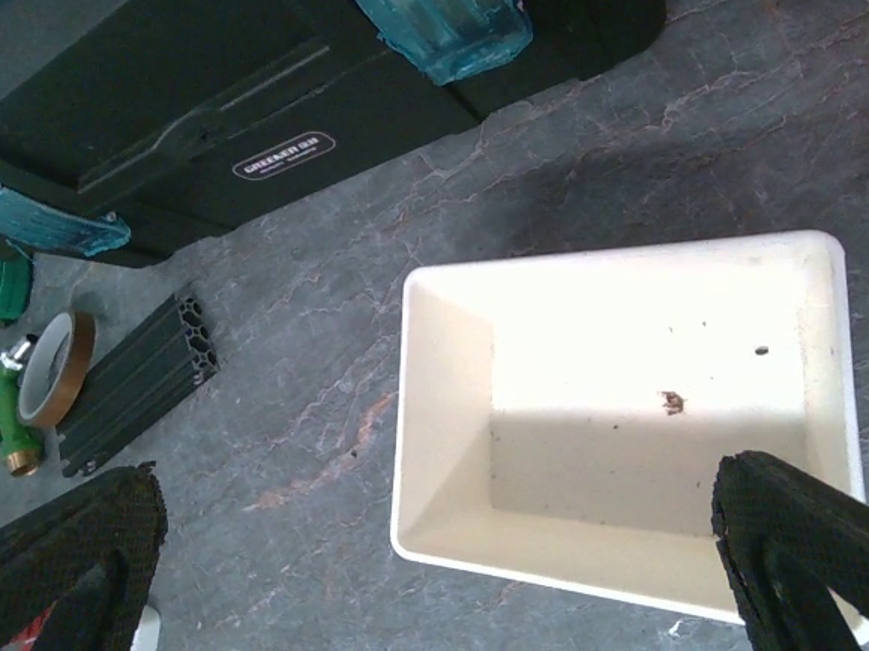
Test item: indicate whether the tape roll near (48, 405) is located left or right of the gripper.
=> left
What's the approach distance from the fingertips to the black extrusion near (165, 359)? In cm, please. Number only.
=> 24.4
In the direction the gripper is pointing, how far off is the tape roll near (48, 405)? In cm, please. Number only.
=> 25.2
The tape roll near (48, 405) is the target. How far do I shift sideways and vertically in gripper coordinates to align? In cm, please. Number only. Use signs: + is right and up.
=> (-26.6, -18.5)
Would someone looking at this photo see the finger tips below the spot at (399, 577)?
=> no
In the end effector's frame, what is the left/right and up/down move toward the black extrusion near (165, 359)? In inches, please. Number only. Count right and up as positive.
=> (-6.6, -5.4)
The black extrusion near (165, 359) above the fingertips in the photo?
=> yes
